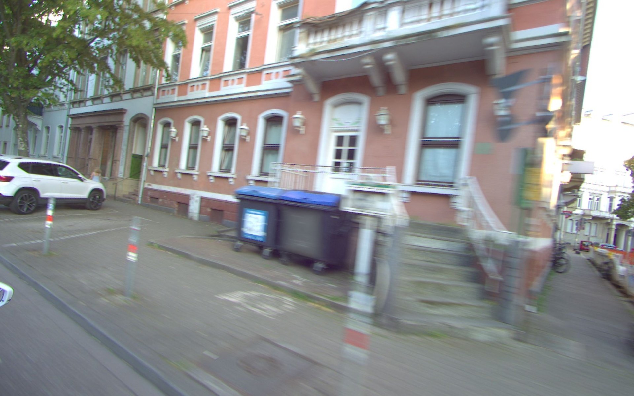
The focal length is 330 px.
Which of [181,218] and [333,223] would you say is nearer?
[333,223]

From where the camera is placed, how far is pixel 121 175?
1721cm

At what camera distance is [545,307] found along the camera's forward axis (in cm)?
647

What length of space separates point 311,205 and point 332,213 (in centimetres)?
43

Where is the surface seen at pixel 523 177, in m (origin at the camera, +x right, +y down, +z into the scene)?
(2.90, -0.40, 4.60)

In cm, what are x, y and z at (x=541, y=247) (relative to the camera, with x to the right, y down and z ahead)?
(505, 90, 740)

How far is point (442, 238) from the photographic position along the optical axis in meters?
5.39

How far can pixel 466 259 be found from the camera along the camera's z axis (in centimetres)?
508

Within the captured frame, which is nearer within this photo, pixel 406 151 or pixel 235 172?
pixel 406 151

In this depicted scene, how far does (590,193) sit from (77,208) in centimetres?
6792

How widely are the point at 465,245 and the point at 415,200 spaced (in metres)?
2.29

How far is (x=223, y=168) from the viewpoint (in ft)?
43.1

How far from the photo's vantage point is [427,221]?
689cm

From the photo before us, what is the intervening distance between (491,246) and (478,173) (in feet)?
6.66

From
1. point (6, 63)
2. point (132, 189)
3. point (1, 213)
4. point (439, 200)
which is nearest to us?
point (439, 200)

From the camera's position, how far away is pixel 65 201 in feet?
35.6

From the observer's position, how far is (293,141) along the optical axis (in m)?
9.61

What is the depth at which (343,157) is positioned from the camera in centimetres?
888

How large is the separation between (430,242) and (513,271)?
1.37 metres

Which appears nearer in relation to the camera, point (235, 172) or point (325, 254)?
point (325, 254)

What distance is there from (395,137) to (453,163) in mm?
1468

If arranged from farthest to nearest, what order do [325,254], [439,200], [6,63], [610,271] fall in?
[610,271] → [6,63] → [439,200] → [325,254]

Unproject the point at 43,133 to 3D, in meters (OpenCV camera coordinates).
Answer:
(-20.79, -5.31, 24.59)
